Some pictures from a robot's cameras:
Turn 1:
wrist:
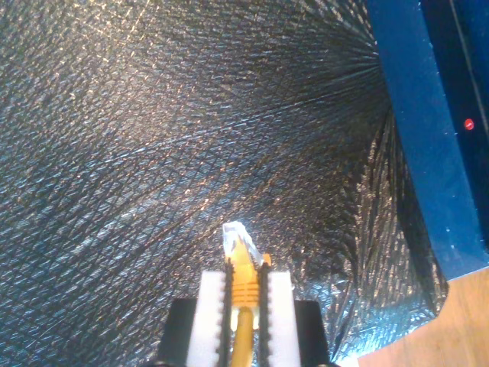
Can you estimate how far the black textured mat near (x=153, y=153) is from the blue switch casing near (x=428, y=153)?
27.5 cm
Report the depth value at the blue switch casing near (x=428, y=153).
47.1 cm
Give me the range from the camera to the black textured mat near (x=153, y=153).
37.0 cm
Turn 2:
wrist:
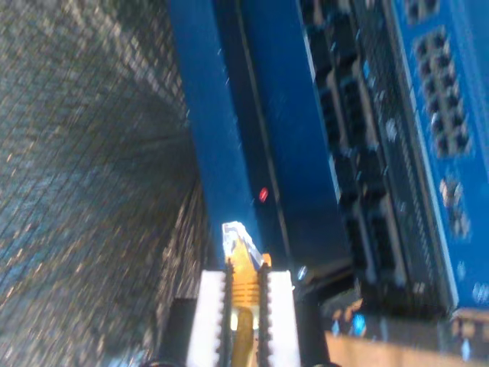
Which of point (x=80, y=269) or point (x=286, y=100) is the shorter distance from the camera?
point (x=80, y=269)
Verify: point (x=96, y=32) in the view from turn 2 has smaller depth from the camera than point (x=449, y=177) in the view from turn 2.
no
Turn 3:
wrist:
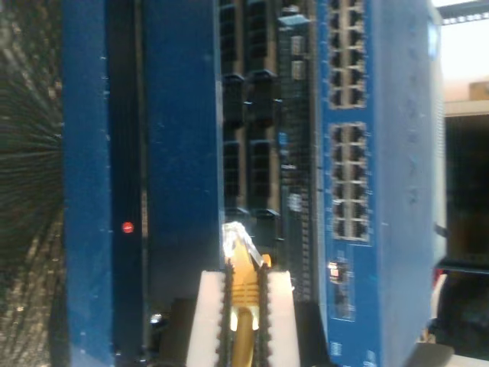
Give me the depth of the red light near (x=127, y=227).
45.8 cm
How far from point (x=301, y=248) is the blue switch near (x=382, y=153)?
9.4 cm
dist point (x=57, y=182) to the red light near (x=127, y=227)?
10.3 cm
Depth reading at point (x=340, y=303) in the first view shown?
38.5 cm
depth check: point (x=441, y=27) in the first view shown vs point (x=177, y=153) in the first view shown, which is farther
point (x=441, y=27) in the first view shown
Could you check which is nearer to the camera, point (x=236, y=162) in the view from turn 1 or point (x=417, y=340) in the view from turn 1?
point (x=236, y=162) in the view from turn 1
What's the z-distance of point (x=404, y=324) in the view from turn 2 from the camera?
38.3 cm
